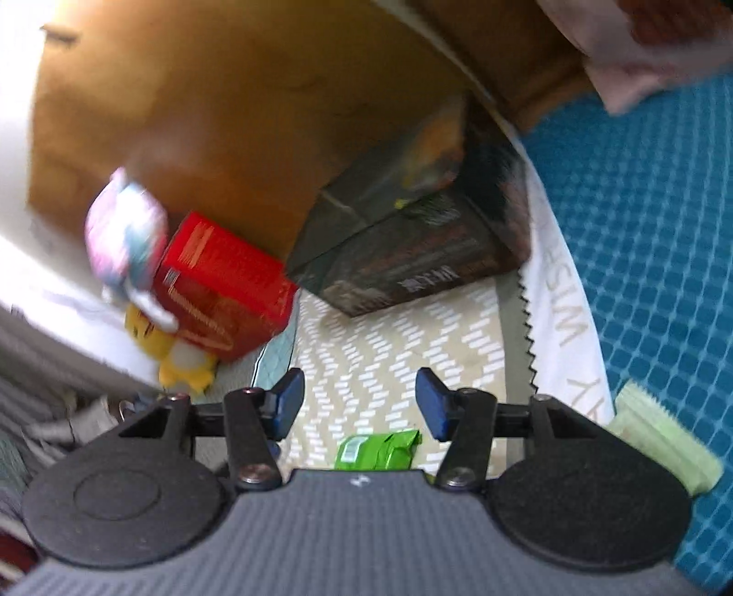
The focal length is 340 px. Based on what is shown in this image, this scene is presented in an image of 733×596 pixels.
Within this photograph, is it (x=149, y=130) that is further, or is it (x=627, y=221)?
(x=149, y=130)

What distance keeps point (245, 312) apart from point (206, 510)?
419 millimetres

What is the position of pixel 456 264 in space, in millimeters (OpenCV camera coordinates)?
(61, -20, 210)

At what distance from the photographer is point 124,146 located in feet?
1.15

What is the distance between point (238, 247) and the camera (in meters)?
0.46

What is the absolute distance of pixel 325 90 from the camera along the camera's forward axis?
27.2cm

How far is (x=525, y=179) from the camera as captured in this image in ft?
0.71

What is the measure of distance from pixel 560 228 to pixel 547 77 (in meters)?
0.16

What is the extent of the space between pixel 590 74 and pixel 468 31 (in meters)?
0.10

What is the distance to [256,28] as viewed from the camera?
215 millimetres

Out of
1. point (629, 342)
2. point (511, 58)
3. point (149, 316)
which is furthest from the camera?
point (149, 316)

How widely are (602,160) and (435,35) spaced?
166mm

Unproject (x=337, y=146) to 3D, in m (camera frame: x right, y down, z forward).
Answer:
(-0.023, -0.155, 0.329)

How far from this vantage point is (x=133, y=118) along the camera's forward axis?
31.1cm

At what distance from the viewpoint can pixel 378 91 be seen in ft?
0.88

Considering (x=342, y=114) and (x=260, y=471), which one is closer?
(x=260, y=471)

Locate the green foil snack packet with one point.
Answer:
(377,451)

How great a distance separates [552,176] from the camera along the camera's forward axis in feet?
0.63
